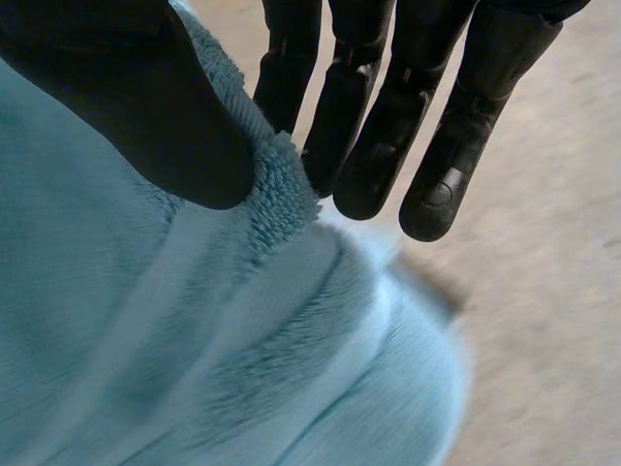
**Question:** What's the depth to the spot at (515, 308)?
[A] 0.60 meters
[B] 0.97 meters
**Answer:** A

**Question:** Checking: how far is the spot at (612, 153) from my camera right now?
[A] 0.68 meters
[B] 0.99 meters
**Answer:** A

**Question:** Is the camera more than 0.5 meters away from the spot at (591, 90)?
[A] No
[B] Yes
**Answer:** B

**Question:** how far is it the spot at (612, 78) to the spot at (464, 224)
[A] 0.22 meters
[B] 0.12 meters
[C] 0.41 meters
**Answer:** C

